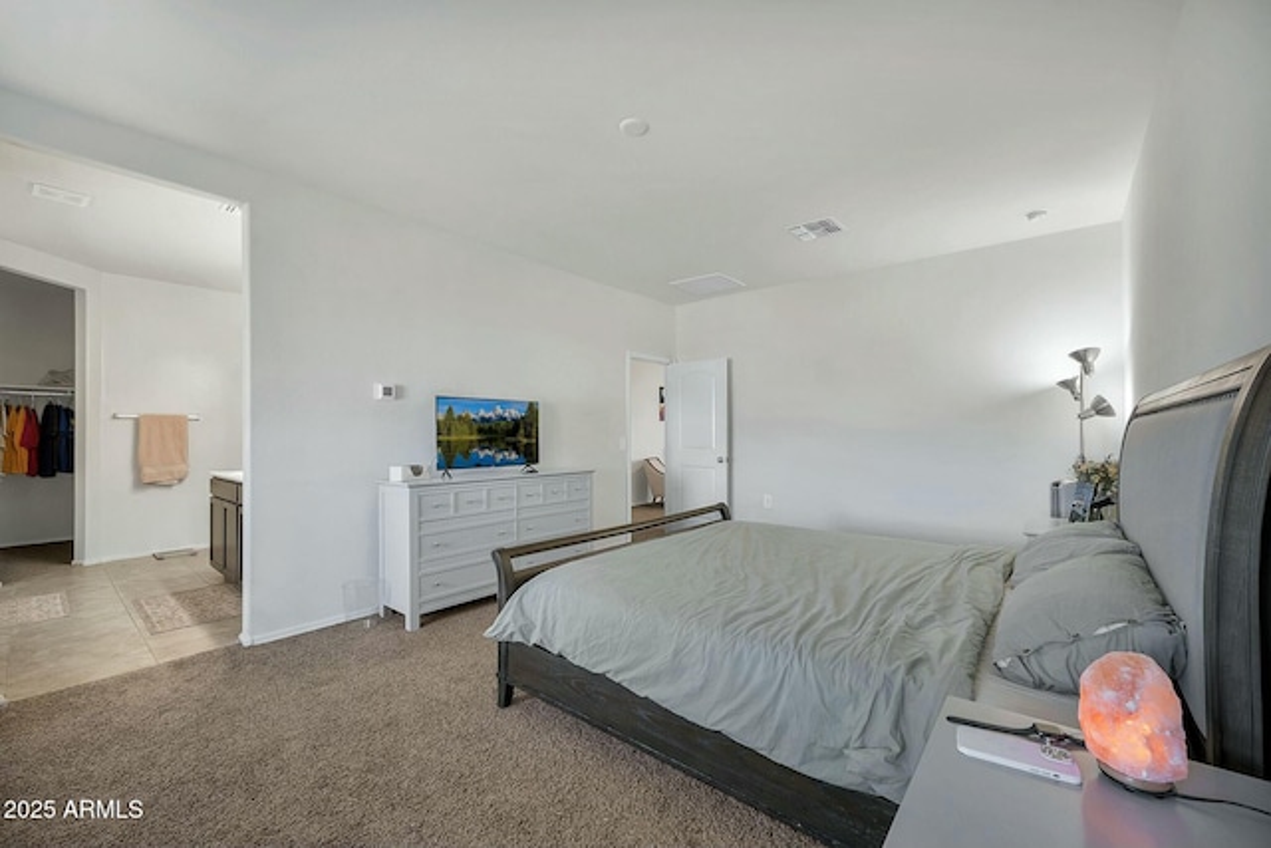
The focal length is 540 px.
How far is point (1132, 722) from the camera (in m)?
0.812
